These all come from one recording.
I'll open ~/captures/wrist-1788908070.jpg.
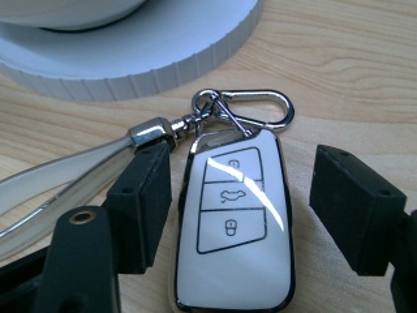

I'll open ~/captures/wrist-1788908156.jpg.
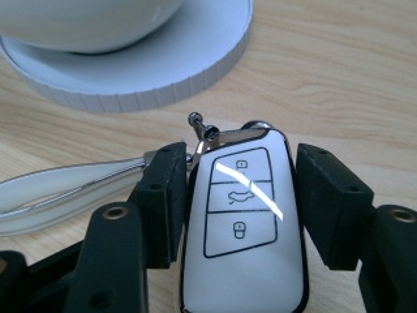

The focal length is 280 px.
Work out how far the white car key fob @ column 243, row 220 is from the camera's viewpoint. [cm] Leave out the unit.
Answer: 7.5
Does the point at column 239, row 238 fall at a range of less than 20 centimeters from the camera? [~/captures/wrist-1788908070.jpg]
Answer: Yes.
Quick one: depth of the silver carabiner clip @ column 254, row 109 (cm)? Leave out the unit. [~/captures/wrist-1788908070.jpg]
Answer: 13.2
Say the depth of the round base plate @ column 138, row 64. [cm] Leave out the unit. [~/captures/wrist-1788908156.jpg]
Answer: 16.4
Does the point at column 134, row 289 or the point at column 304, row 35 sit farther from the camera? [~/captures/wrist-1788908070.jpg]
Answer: point at column 304, row 35
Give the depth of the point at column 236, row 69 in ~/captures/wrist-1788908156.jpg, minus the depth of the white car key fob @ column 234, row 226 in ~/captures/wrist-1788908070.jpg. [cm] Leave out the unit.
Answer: 8.8
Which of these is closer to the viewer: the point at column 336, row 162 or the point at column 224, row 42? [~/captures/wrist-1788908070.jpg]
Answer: point at column 336, row 162
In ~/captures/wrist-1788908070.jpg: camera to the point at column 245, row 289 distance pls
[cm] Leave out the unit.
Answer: 8.5
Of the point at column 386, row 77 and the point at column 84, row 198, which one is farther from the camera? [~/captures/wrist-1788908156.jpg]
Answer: point at column 386, row 77
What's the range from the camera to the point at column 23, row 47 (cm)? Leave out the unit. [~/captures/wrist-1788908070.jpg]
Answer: 13.6
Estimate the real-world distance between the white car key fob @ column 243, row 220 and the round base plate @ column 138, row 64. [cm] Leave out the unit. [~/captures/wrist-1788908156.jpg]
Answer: 12.3
